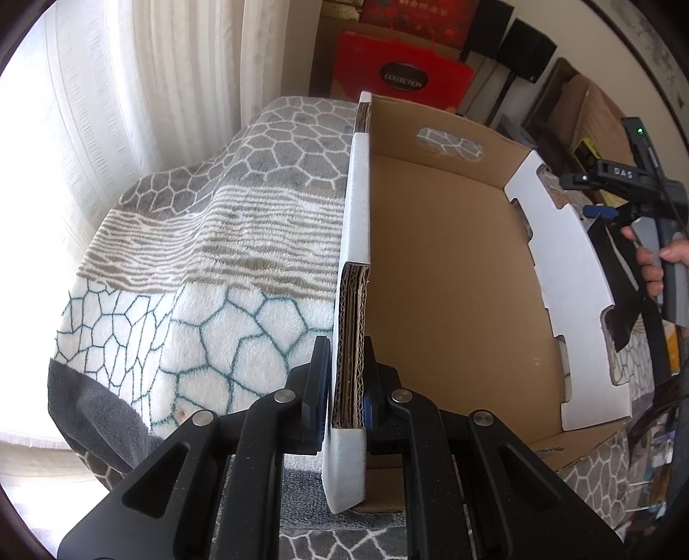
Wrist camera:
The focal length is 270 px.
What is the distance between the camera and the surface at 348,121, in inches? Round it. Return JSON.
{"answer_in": 10}

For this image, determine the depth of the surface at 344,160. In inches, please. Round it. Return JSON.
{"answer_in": 9}

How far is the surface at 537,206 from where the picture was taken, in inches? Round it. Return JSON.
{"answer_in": 8}

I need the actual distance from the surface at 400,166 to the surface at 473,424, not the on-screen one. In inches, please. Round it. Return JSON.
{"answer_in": 9}

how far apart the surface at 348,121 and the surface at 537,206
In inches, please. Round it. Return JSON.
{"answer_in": 9}

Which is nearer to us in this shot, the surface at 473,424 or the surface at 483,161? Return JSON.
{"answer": "surface at 473,424"}

